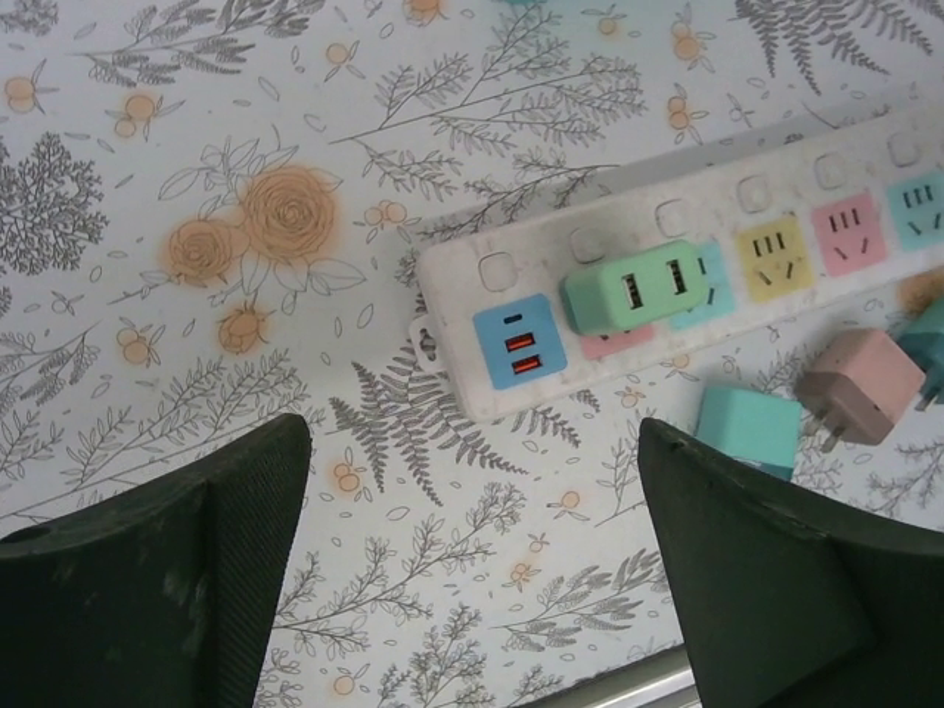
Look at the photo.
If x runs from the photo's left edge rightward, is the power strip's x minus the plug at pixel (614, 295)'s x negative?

No

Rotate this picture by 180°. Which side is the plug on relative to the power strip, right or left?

Right

